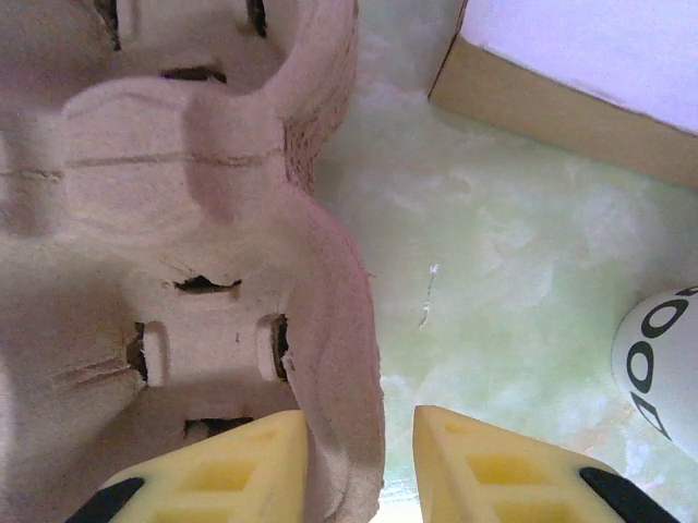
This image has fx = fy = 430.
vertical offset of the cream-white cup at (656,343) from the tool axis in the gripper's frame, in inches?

0.8 in down

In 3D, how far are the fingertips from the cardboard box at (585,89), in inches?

4.6 in

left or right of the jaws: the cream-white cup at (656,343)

Right

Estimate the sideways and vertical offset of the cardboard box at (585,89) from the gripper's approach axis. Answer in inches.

2.7 in right, 2.6 in up

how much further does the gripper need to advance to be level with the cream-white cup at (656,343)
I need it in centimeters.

6.1 cm

